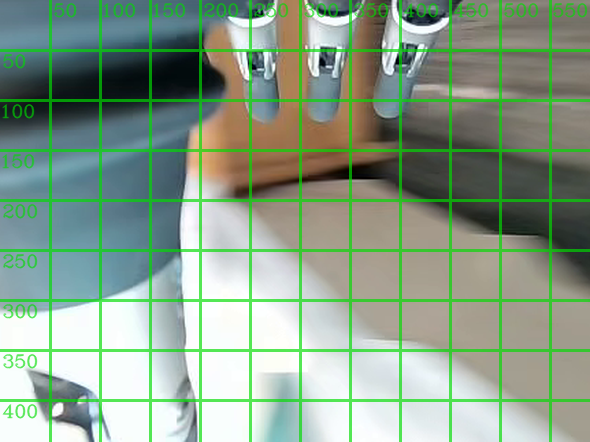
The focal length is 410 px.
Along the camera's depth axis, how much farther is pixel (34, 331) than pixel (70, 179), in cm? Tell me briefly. Roughly 3.7 centimetres farther from the camera.
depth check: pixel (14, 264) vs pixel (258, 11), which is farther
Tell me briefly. Pixel (258, 11) is the farther one.
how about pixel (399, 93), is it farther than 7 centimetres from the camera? yes
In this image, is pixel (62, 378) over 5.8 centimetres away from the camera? yes
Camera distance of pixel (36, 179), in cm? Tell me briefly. Close to 6.4 centimetres.
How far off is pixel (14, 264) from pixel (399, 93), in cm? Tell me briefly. They're about 13.7 centimetres apart.
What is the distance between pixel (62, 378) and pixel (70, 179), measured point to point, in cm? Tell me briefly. Straight line: 8.8 centimetres.
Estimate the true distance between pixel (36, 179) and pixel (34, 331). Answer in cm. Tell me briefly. Roughly 5.8 centimetres.
